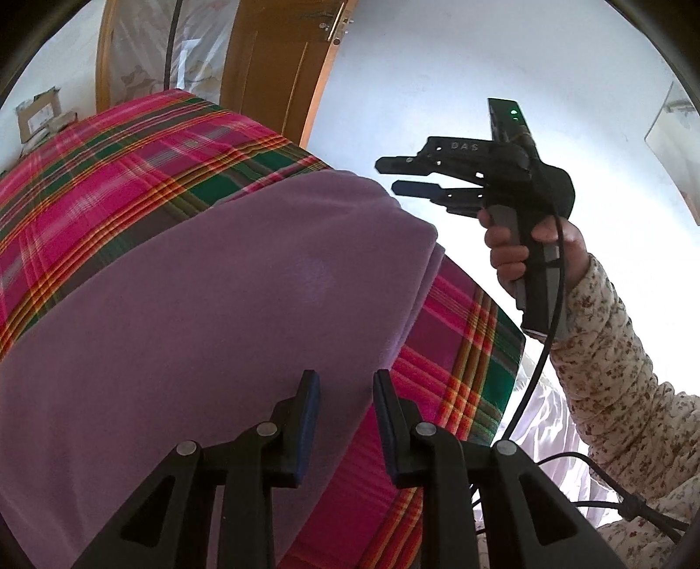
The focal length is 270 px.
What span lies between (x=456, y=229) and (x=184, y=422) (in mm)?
1255

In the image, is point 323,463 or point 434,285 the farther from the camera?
point 434,285

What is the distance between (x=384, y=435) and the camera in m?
0.08

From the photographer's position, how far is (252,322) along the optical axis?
0.13 m

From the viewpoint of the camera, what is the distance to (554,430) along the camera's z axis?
1.273 ft

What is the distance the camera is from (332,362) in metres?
0.13

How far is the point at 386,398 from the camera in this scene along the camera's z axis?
0.312 feet

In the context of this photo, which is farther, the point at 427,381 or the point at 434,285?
the point at 434,285

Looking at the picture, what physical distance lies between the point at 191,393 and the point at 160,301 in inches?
2.06

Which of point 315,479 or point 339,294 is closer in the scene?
point 315,479

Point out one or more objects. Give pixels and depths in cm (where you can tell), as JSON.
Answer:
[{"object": "cable", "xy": [540, 364]}, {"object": "floral sleeve", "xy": [613, 372]}, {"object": "lilac garment", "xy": [197, 307], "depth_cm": 12.2}]

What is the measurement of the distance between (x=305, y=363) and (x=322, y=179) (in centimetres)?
15.1

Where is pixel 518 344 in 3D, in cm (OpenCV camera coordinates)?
(15.6, 3.4, 20.7)

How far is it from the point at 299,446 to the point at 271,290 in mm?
89

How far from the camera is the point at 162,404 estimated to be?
0.309ft

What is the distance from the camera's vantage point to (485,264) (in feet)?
3.78

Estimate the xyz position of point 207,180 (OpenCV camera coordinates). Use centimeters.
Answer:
(-12.5, -11.3, 19.6)

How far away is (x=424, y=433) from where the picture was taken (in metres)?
0.07
